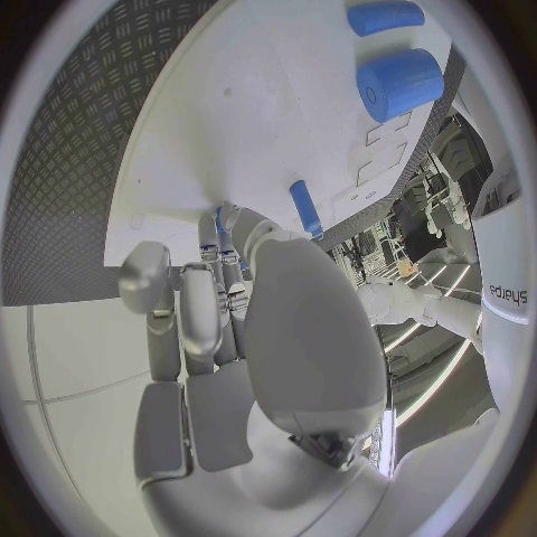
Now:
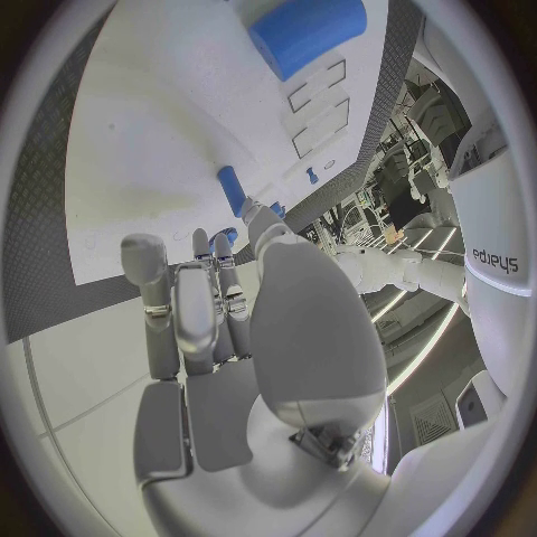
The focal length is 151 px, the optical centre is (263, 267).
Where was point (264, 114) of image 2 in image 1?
[342, 141]
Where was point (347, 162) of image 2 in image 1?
[382, 194]
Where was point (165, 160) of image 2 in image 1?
[253, 155]
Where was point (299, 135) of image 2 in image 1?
[364, 167]
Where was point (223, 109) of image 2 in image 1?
[317, 125]
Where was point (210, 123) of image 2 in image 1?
[304, 135]
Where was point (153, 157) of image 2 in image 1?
[244, 147]
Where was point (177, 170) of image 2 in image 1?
[259, 170]
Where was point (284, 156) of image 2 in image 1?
[342, 181]
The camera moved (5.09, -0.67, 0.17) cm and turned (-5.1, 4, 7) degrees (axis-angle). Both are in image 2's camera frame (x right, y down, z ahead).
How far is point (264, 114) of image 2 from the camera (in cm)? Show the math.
In image 1: (342, 141)
Lens distortion: too large to triangulate
Depth by eye ≈ 10.1 cm
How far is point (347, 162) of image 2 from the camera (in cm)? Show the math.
In image 1: (382, 194)
Lens distortion: too large to triangulate
Depth by eye ≈ 25.5 cm
